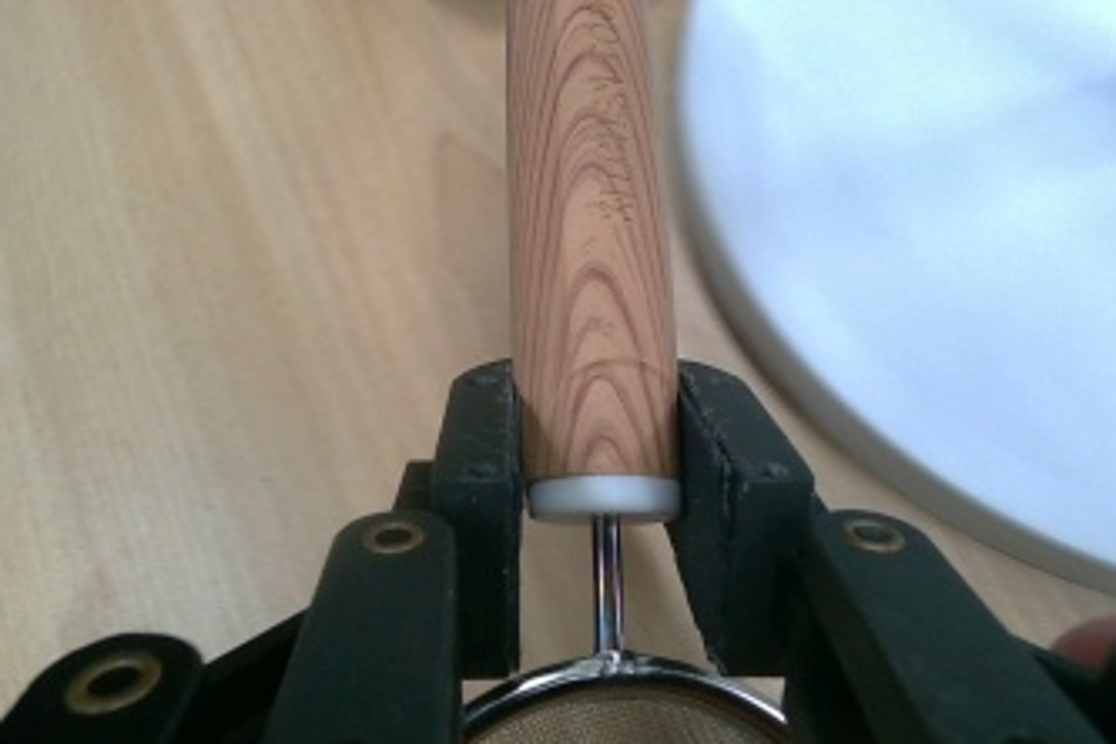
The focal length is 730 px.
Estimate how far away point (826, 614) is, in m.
0.067
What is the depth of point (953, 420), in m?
0.128
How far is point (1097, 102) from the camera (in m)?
0.146
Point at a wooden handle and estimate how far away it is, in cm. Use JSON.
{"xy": [594, 330], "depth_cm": 9.5}
